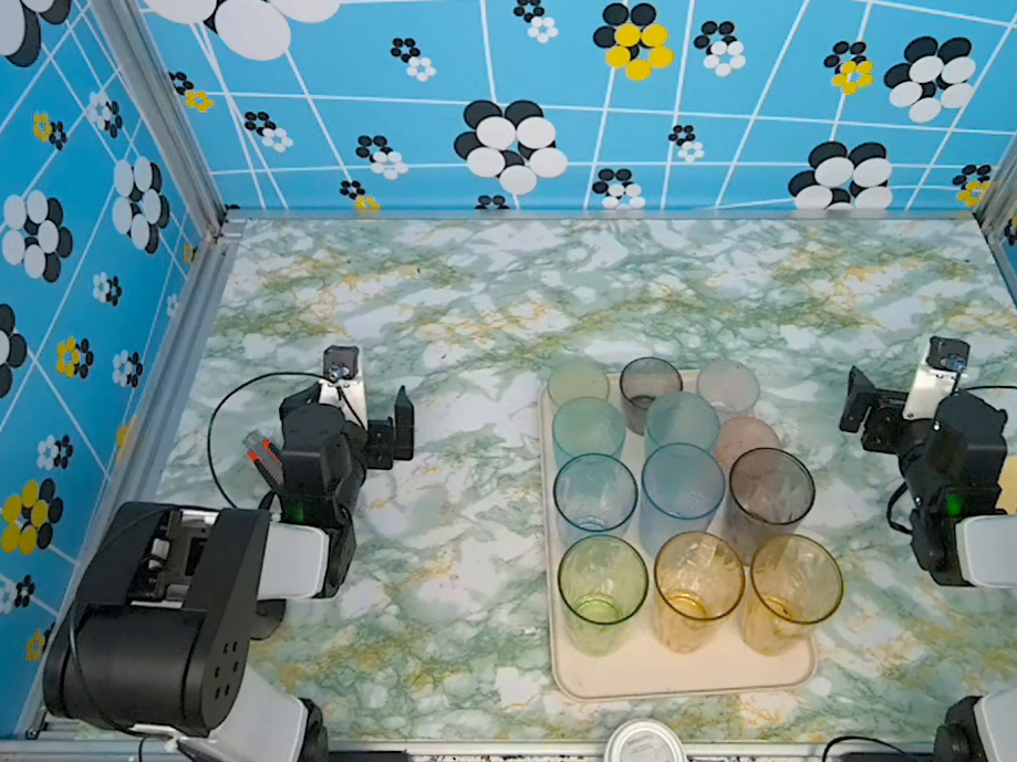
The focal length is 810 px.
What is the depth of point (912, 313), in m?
1.11
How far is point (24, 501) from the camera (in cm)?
84.6
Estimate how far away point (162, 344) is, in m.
1.15
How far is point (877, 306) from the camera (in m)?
1.12
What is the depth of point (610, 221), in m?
1.23
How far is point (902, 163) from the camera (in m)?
1.22
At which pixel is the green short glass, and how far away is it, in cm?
(599, 594), 85.7 cm
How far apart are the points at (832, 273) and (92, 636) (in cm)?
98.7
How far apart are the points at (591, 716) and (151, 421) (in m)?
0.66
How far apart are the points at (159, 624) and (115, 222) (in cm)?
69.8
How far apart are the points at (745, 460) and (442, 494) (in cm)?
35.4
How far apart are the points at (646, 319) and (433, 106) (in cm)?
41.2
